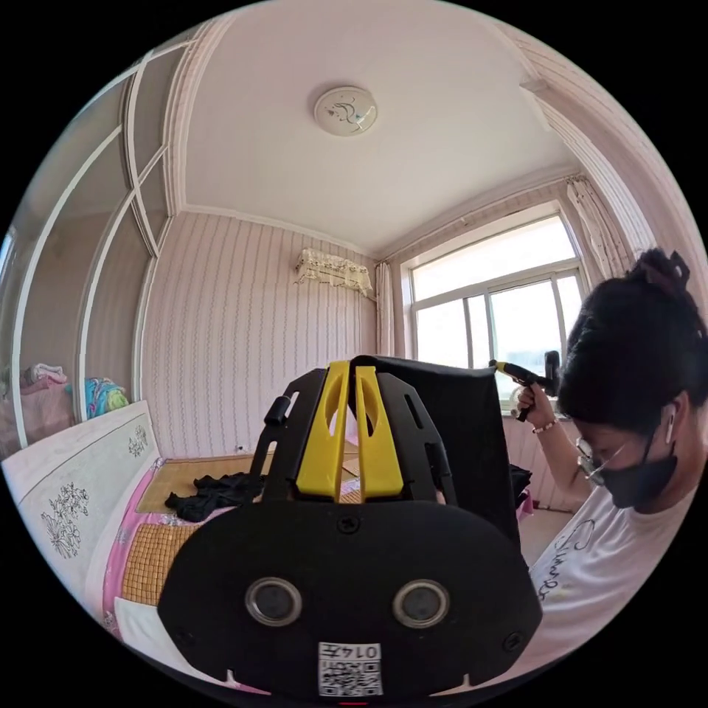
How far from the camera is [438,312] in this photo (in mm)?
2510

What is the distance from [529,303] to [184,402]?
350.3 centimetres

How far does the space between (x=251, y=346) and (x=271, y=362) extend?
0.261 meters

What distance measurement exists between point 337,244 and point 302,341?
4.602 feet

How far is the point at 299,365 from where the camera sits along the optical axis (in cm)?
222.2

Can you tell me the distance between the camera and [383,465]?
0.221 feet

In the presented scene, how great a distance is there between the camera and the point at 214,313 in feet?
5.695

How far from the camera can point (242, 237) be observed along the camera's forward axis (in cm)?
185.5

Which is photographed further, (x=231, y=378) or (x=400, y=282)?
(x=400, y=282)

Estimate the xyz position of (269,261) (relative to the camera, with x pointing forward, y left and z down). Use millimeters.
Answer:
(2038, 959, -1111)

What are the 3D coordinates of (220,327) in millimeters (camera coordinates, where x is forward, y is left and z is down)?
(1767, 1330, -338)

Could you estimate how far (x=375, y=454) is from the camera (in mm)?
71

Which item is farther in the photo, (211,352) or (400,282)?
(400,282)

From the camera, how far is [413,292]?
2757 mm

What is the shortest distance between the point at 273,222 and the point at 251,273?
0.735 metres

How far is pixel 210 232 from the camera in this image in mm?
1655

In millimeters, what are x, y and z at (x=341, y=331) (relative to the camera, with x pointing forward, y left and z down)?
(2523, 181, -368)

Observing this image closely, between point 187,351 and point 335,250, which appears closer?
point 187,351

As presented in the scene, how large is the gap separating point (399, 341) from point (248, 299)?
192.1 centimetres

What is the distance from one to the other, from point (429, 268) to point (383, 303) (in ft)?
2.668

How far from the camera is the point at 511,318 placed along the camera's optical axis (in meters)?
1.785
